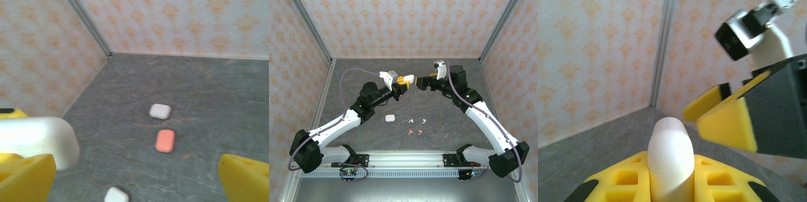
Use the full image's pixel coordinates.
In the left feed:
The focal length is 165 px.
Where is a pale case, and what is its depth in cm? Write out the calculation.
Pixel: (160, 111)
Opposite edges: (150, 109), (170, 113)
Size in pixels = √((170 − 150)² + (113 − 109)²) = 20 px
Real size ≈ 6.3 cm
Distance from the camera = focal length × real size ÷ size in pixels = 165 × 6.3 ÷ 20 = 52.0 cm
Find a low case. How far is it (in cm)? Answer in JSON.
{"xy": [116, 195], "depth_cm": 38.9}
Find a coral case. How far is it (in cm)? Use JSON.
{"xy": [165, 140], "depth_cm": 41.8}
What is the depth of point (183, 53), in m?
0.639
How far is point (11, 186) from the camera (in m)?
0.063
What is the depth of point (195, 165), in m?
0.371
